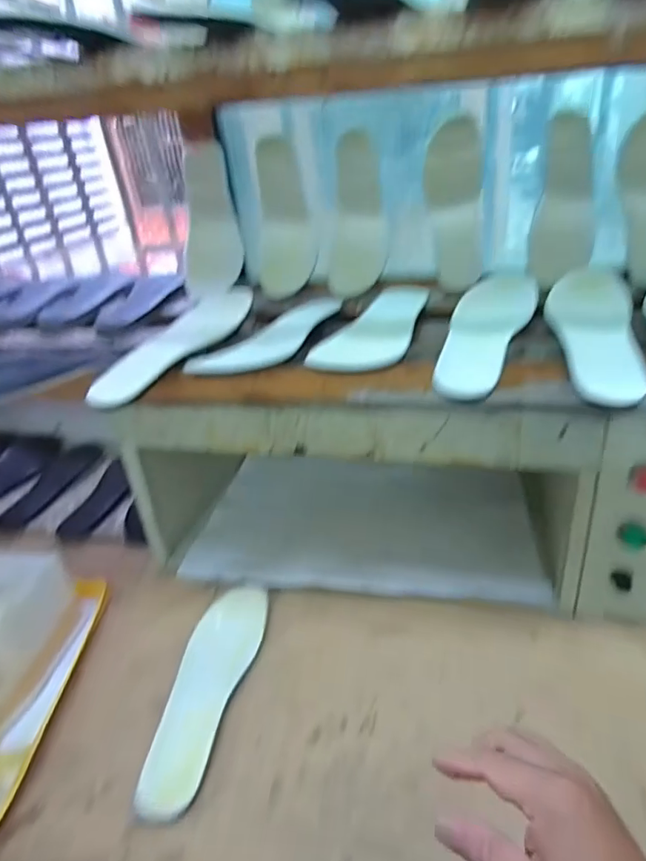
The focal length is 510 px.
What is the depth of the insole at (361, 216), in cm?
72.6
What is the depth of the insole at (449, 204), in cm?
70.3
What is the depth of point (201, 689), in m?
0.58
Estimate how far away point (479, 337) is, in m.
0.54
